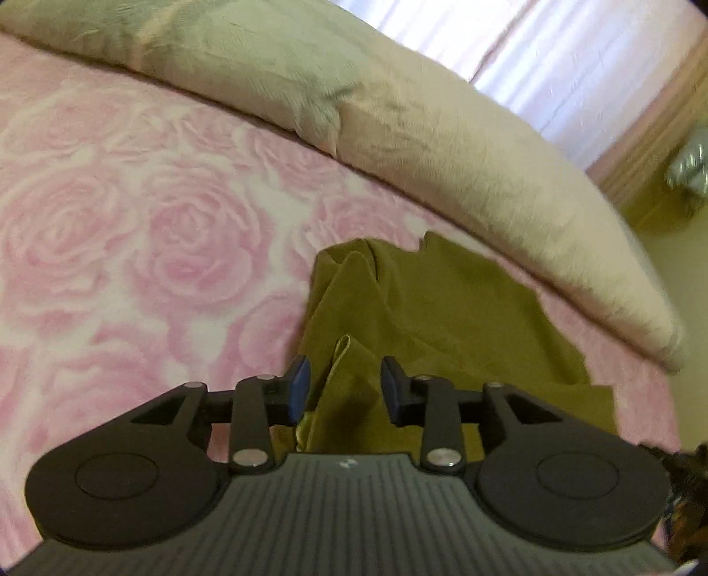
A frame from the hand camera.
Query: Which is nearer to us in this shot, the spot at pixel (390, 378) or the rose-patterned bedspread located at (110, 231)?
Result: spot at pixel (390, 378)
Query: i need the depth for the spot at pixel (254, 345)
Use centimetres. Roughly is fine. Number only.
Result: 18
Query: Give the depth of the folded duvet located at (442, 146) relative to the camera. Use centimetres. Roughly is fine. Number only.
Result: 33
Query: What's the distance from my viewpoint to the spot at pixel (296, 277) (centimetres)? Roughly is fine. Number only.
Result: 23
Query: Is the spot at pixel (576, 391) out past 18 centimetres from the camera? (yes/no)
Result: yes
